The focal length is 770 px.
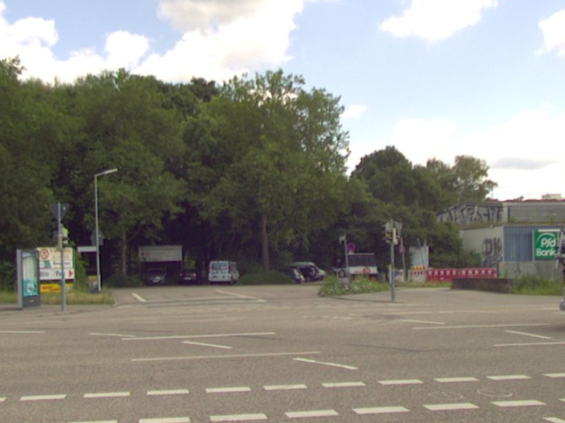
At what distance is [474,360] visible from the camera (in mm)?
10868

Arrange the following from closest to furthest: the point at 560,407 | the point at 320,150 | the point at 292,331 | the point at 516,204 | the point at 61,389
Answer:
1. the point at 560,407
2. the point at 61,389
3. the point at 292,331
4. the point at 516,204
5. the point at 320,150

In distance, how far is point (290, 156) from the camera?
60.2m

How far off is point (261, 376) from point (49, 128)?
50.3 m

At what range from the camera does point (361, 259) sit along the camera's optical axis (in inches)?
2165

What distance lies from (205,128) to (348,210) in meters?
13.9

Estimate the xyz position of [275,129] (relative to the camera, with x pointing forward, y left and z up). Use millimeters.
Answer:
(61512, 668, 6183)

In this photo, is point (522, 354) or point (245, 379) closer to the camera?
point (245, 379)

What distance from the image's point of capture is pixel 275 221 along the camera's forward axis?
60.3 meters

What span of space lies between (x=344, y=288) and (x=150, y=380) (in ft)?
97.0

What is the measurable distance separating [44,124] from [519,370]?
168 feet

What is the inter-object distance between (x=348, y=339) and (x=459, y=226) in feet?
177

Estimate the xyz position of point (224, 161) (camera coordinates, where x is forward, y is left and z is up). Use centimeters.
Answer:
(6638, 503, 411)

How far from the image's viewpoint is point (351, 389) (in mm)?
8655

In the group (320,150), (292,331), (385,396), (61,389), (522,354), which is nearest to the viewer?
(385,396)

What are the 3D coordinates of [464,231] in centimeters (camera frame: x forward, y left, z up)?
(6469, -1484, -164)

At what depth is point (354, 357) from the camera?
1166cm

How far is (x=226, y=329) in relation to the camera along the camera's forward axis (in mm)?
16669

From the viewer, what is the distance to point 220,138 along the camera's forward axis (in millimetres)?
64287

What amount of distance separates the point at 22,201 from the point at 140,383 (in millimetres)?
40978

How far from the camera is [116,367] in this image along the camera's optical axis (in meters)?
11.0

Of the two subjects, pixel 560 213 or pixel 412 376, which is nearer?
pixel 412 376

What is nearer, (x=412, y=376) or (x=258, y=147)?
(x=412, y=376)
